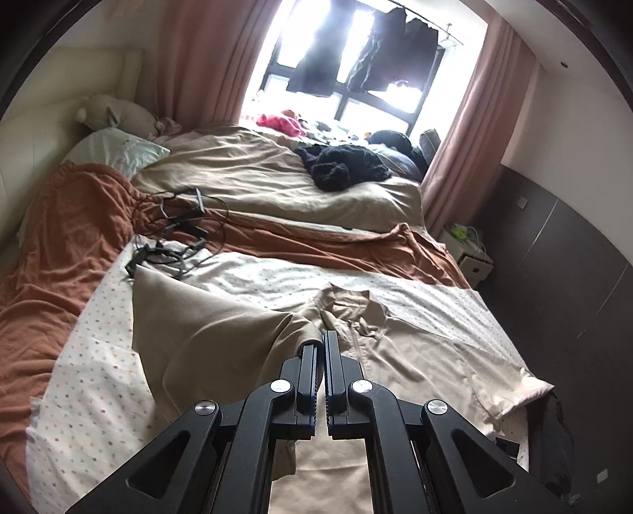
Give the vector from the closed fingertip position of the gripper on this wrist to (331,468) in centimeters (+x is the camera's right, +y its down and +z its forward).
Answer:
(2.1, 25.4, 14.6)

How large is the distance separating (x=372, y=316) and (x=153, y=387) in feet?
1.63

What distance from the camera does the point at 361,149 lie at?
3.645ft

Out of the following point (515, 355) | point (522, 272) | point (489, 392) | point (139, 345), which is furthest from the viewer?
point (522, 272)

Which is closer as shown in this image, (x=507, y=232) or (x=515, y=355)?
(x=515, y=355)

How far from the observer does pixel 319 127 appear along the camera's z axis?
5.371 ft

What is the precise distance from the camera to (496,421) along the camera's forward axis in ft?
1.27

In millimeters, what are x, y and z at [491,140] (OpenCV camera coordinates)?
(1238, -955, 1199)

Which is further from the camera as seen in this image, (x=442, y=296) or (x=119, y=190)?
(x=442, y=296)

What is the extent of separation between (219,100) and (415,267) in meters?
1.26

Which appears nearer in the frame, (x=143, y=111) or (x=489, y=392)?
(x=489, y=392)

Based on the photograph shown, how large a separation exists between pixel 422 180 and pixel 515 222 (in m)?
0.80

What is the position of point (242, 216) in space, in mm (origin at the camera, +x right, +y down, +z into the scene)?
(-225, -176, 689)

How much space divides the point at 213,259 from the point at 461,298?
855 mm

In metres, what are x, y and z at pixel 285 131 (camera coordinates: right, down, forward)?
(-0.202, -0.896, 1.317)

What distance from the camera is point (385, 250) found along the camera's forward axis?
0.85m

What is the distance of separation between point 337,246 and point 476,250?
1279 mm

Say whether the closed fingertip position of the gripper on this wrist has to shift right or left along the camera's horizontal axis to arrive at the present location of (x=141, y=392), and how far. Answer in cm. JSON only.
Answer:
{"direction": "left", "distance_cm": 27.6}

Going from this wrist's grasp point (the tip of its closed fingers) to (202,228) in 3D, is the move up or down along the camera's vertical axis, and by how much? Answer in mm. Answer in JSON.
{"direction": "up", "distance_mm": 166}

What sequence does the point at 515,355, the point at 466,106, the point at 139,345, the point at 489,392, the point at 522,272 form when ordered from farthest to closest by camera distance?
the point at 522,272
the point at 466,106
the point at 515,355
the point at 489,392
the point at 139,345

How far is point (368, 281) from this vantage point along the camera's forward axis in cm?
70.5

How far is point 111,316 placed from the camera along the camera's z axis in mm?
341

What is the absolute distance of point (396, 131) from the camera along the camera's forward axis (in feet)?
5.25

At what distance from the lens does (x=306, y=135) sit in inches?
56.25

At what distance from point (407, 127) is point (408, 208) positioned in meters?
1.59

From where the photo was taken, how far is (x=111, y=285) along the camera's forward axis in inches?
15.21

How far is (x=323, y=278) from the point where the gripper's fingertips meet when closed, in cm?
52.2
